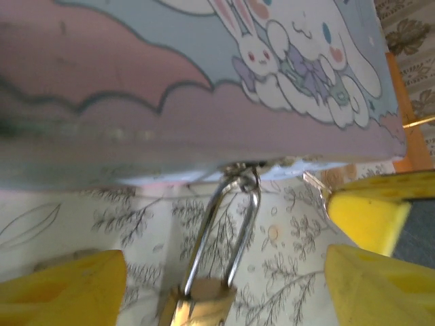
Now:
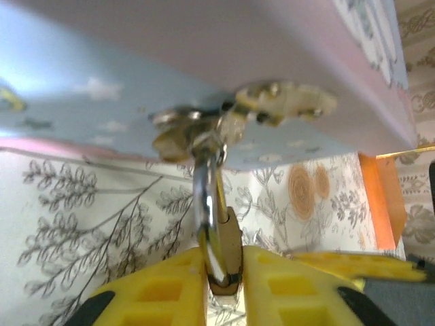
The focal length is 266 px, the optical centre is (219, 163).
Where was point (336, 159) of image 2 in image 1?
hidden
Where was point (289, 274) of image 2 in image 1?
moved
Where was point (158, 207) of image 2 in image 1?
[238, 214]
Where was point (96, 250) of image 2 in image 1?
[211, 246]
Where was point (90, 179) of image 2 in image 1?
[200, 205]
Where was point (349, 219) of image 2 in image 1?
hidden
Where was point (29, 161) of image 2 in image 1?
[171, 203]
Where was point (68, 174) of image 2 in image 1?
[190, 205]
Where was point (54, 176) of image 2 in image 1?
[184, 208]
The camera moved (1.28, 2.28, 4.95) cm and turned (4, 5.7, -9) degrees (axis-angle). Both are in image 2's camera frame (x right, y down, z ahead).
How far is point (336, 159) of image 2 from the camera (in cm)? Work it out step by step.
Match in image 1: hidden, so can't triangulate
Estimated depth ≈ 25.4 cm
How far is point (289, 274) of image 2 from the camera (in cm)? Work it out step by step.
Match in image 1: it moved, so can't triangulate
Estimated depth ≈ 7.1 cm
